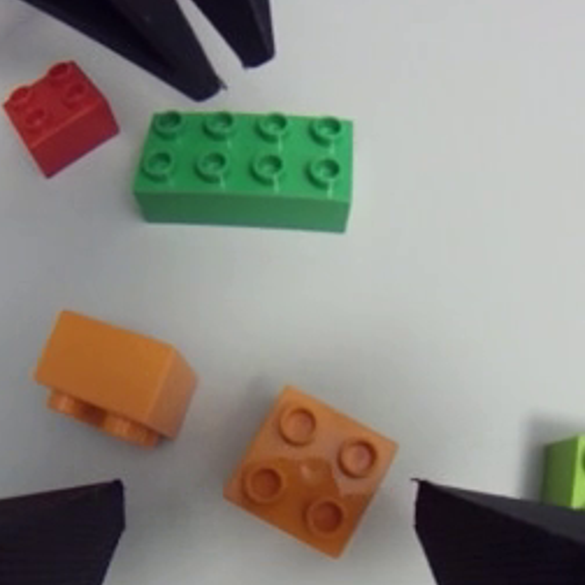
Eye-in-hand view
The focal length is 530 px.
A string stretched from the flat orange brick seen at (314,470) to the tipped orange brick seen at (119,379) would measure 0.049 m.
From the look of it, the flat orange brick seen at (314,470) is 0.122 m from the camera.
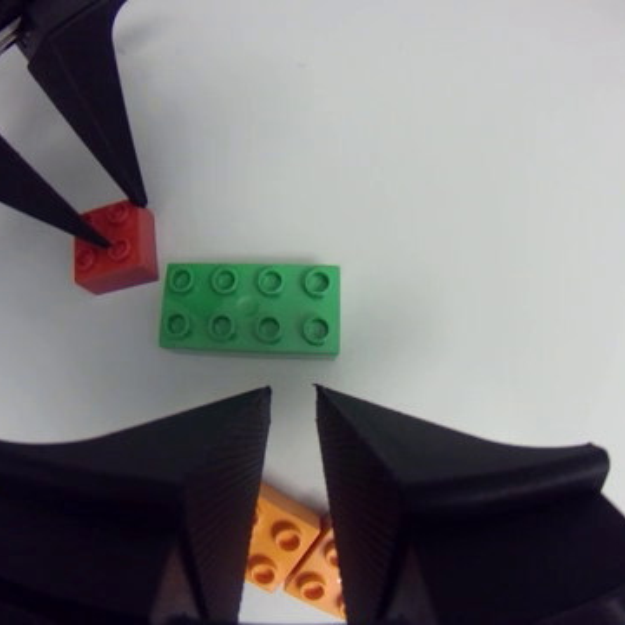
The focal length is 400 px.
A string stretched from the green brick seen at (250,304) to the orange brick seen at (287,539) would measure 0.083 m.
From the look of it, the green brick seen at (250,304) is 0.135 m from the camera.
